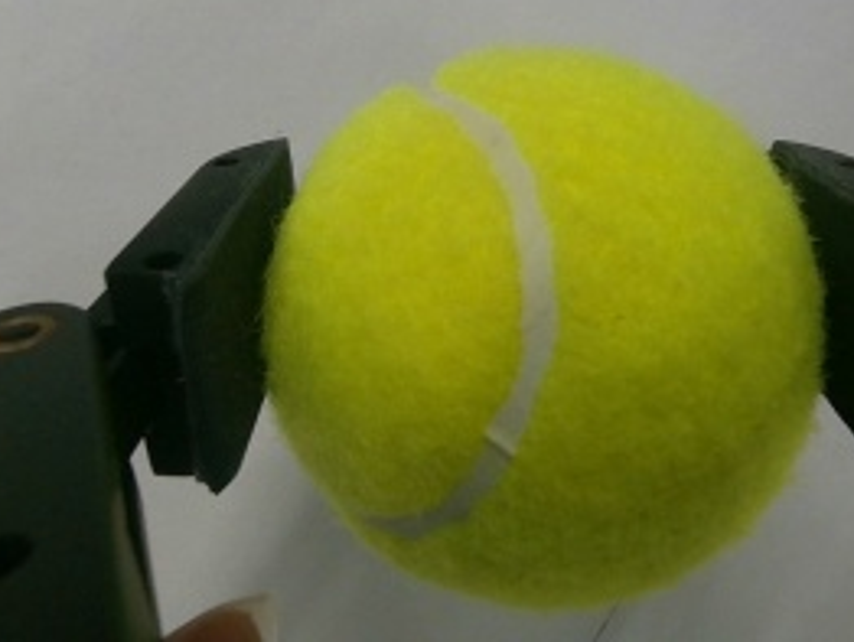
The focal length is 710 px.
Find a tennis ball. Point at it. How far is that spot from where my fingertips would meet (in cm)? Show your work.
Where the fingertips would meet: at (513, 220), depth: about 10.8 cm
Tennis ball: at (542, 340), depth: about 7.4 cm
Forward = object depth - fingertip depth = 7.4 - 10.8 = -3.4 cm
Right of the fingertips: about 0.2 cm
Down from the fingertips: about 1.4 cm
Total distance = sqrt(forward^2 + right^2 + down^2) = sqrt((-3.4)^2 + 0.2^2 + 1.4^2) = 3.7 cm
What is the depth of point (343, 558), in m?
0.135
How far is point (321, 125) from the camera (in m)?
0.157
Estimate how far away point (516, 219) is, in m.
0.076
